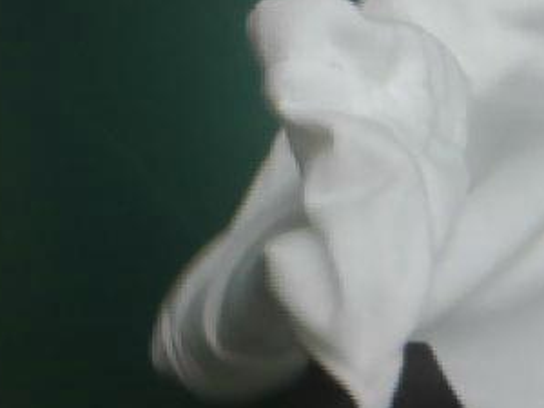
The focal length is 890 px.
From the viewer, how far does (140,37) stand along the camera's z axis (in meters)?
0.342

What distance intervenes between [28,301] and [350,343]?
0.228m

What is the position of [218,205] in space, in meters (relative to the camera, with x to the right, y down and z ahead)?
(-0.019, 0.001, 0.321)

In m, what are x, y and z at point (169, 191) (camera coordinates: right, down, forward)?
(-0.036, -0.005, 0.324)

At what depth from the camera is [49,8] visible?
1.145ft

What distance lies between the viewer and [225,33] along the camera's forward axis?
33.8 cm

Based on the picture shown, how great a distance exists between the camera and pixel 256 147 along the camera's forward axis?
0.325m

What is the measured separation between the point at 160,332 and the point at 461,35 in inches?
5.50

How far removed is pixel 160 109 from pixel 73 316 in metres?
0.079

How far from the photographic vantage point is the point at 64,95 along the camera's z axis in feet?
1.112

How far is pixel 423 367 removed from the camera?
4.20 inches

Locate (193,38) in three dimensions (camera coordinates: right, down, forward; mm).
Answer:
(-29, -62, 339)

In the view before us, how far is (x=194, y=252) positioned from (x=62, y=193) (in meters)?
0.053

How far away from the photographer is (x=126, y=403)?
306mm

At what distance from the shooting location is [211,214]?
32.0 cm

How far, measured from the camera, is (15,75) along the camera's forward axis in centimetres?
34.3
